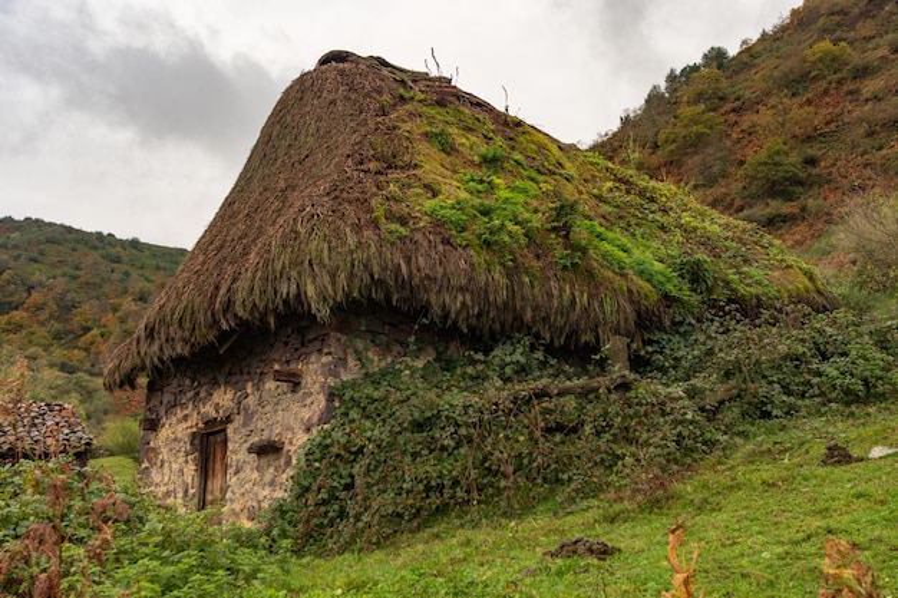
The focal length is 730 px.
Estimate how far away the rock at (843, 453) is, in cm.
528.1
